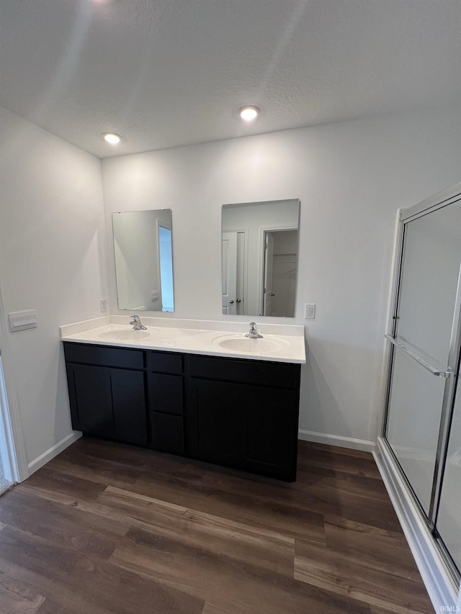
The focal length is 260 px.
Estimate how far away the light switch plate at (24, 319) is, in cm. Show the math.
Edge pixels: (9, 323), (37, 318)
Actual span: about 18.9 cm
Span in pixels = sqrt((37 - 9)^2 + (323 - 318)^2) = 28 px
Distance from the camera = focal length * actual span / span in pixels = 260 * 18.9 / 28 = 175.5 cm
